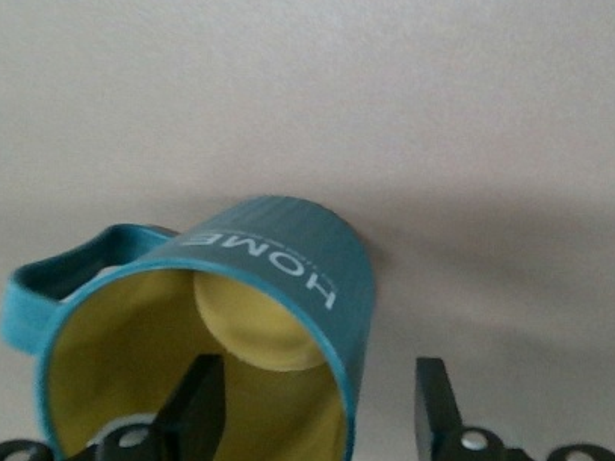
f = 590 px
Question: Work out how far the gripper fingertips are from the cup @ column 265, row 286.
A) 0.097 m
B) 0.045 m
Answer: B

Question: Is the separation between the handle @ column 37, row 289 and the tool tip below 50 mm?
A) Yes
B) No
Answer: B

